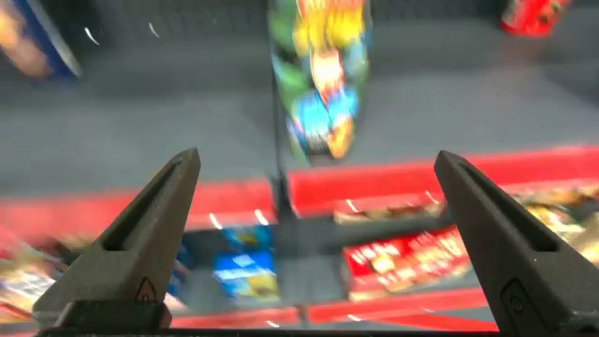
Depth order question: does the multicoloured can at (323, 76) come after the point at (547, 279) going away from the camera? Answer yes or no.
Yes.
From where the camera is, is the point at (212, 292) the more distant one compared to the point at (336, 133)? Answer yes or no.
Yes.
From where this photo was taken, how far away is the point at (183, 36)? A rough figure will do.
487 millimeters.
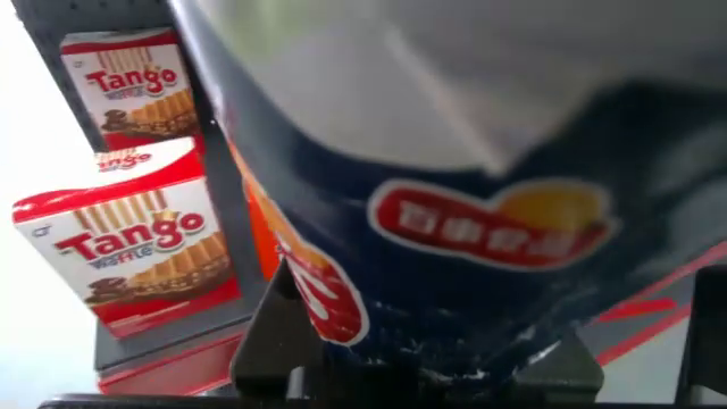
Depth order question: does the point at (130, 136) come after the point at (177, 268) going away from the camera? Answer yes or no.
Yes.
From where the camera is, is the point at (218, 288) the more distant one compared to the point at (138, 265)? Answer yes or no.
Yes.
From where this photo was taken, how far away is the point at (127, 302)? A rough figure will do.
292 millimeters.
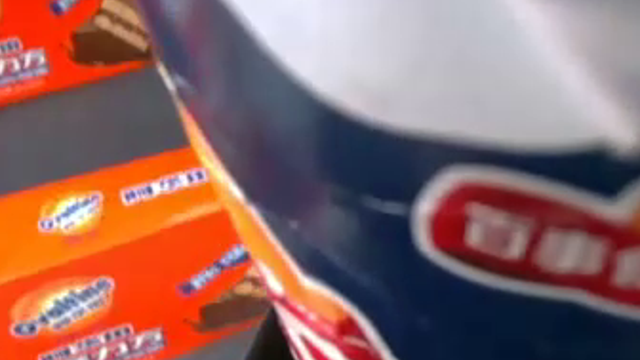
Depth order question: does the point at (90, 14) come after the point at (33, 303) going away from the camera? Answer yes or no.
Yes.
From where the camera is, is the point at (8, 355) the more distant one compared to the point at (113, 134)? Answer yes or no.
No.
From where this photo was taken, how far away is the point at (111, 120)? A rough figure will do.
453 millimeters.
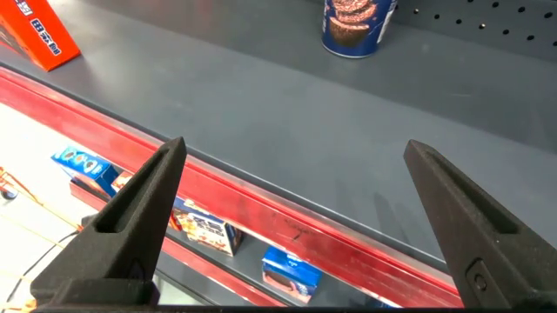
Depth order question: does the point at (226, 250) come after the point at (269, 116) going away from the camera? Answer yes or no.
Yes.
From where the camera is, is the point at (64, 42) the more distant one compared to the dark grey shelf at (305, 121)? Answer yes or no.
Yes.
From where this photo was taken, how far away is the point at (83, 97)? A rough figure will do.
278 millimeters.
